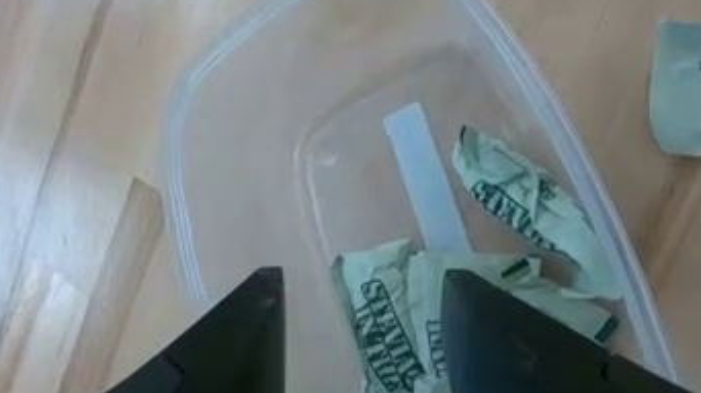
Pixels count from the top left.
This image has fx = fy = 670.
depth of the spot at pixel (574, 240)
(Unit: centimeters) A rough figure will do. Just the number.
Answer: 15
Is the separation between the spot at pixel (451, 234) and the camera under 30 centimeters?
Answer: yes
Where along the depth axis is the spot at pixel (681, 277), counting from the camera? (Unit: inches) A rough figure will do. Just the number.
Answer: 6
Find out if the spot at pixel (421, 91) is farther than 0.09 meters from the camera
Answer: yes
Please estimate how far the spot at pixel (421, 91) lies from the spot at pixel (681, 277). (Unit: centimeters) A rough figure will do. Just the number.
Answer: 8
